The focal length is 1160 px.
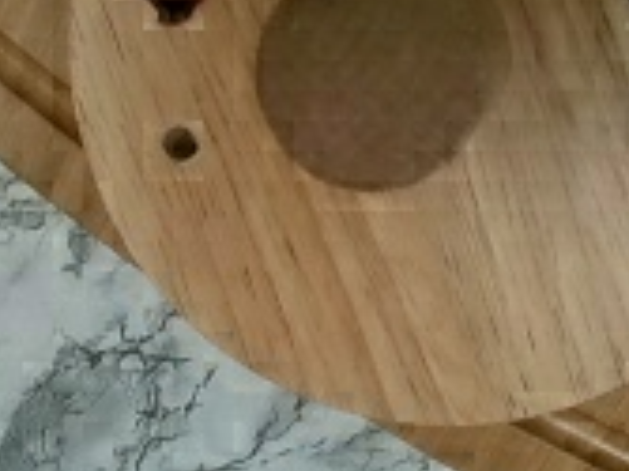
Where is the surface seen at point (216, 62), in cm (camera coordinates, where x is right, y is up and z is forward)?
(-1.8, 3.2, 21.4)

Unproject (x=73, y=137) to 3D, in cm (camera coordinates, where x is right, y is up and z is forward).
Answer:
(-5.5, 2.2, 26.1)

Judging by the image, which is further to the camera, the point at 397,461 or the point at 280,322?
the point at 397,461

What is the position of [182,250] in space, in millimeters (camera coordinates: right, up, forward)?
(-26, -3, 224)

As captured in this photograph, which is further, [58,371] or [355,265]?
[58,371]

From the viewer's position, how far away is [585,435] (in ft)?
0.811

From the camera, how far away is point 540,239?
8.21 inches

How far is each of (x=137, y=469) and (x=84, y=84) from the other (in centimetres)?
11.1

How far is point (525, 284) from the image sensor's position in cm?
21.1

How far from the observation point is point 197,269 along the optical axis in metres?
0.225

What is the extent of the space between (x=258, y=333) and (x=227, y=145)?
0.121 feet

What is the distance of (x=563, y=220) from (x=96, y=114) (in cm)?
9.1

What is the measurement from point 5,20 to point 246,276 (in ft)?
0.289

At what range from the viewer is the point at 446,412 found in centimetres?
22.0

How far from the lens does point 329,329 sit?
220 millimetres

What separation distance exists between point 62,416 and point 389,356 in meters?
0.110

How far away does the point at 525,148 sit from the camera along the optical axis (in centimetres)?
20.6

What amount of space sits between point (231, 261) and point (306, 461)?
0.258 feet

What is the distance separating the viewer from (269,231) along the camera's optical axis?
0.219m

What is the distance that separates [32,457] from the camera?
0.296m
